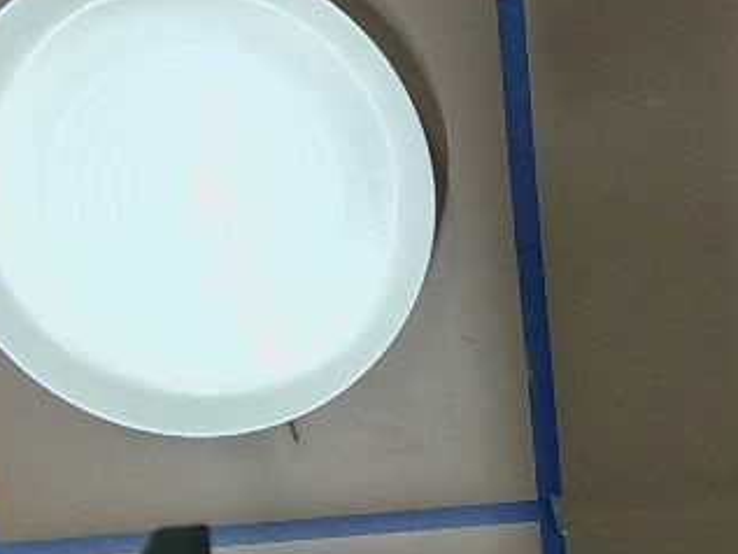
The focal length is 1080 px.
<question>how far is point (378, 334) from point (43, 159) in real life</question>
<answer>about 14.0 cm</answer>
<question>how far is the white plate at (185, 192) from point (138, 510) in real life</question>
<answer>about 14.0 cm</answer>
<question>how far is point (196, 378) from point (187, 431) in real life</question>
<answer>about 2.1 cm</answer>
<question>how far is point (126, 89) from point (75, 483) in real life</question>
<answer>about 16.7 cm</answer>
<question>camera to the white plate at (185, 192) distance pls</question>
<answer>about 40.6 cm</answer>
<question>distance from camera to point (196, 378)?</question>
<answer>about 42.9 cm</answer>
